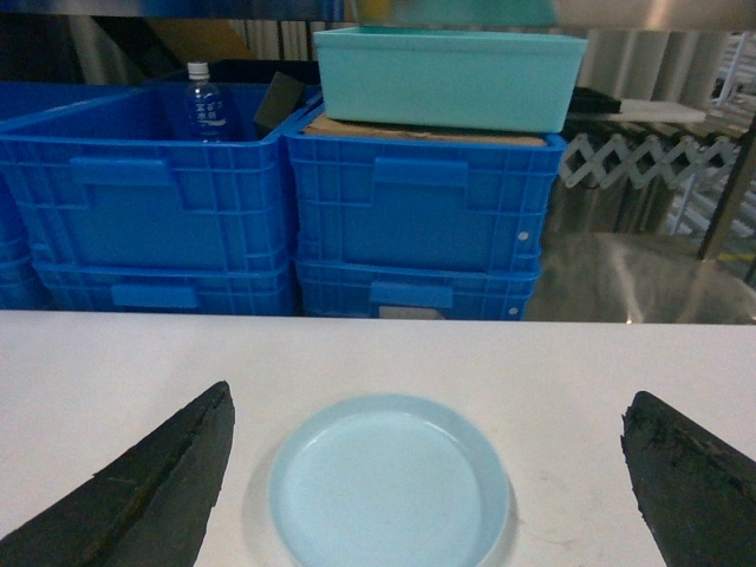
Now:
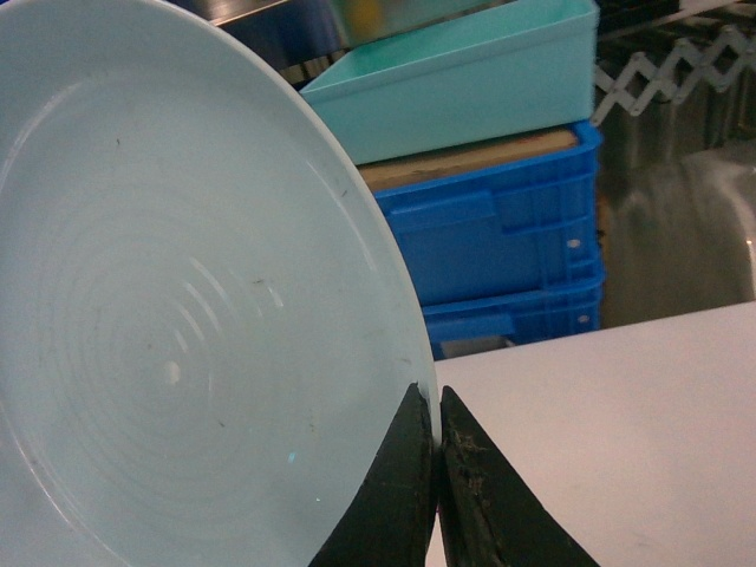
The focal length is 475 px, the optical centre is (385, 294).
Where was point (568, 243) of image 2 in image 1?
[519, 235]
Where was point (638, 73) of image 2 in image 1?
[578, 152]
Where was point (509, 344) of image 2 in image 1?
[443, 317]
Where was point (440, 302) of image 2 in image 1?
[391, 264]
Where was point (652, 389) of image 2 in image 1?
[566, 369]
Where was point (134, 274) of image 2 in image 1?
out of view
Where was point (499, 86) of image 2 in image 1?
[494, 82]
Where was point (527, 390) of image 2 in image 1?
[458, 352]
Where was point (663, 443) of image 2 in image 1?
[570, 409]
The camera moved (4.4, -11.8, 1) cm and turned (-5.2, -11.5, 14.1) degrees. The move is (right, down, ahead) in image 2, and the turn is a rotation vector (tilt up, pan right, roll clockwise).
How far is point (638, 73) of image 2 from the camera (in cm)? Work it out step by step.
Same point in image 1: (578, 152)
Lens distortion: small
Without the rotation = (578, 152) rotated by (5.2, 11.5, -14.1) degrees = (656, 23)
Shift in y = 23 - 73 = -50 px
Pixels from centre = 23 - 294 = -271 px
Depth = (focal length * move down - pixels from centre * move ahead) / shift = (475 * (-11.8) - (-271) * 1) / (-50) = (-5605 - (-271)) / (-50) = -5334 / (-50) = 106.7 cm
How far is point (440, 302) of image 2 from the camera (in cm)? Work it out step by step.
Same point in image 1: (391, 264)
Lens distortion: small
Without the rotation = (391, 264) rotated by (5.2, 11.5, -14.1) degrees = (474, 207)
Shift in y = 207 - 302 = -95 px
Pixels from centre = 207 - 294 = -87 px
Depth = (focal length * move down - pixels from centre * move ahead) / shift = (475 * (-11.8) - (-87) * 1) / (-95) = (-5605 - (-87)) / (-95) = -5518 / (-95) = 58.1 cm
